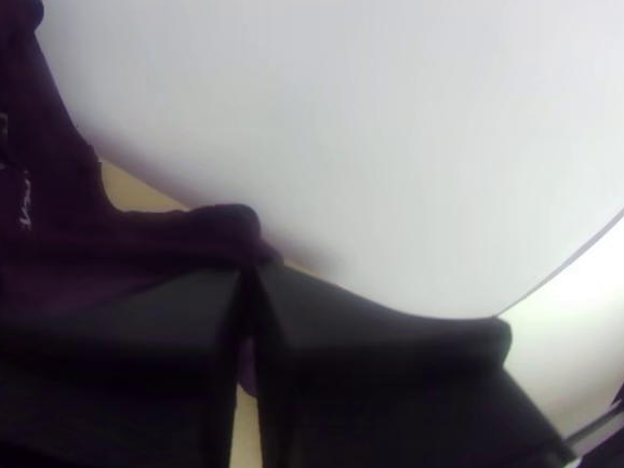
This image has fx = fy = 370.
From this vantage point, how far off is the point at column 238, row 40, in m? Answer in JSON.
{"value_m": 0.418}

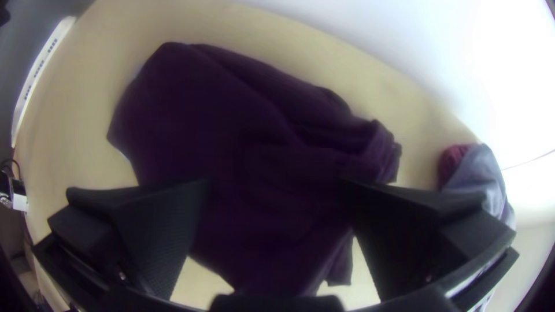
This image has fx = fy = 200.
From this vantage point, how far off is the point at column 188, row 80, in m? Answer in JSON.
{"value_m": 0.142}

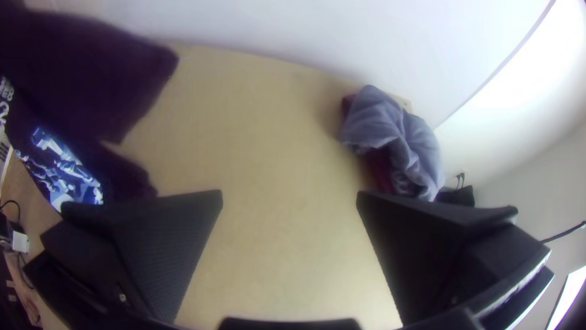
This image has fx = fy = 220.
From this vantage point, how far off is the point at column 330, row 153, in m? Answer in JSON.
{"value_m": 0.407}

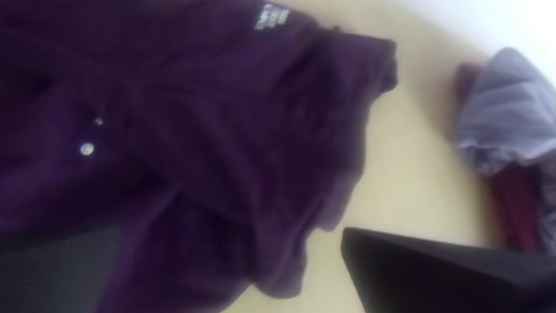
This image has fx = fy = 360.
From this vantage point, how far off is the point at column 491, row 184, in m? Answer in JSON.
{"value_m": 0.307}

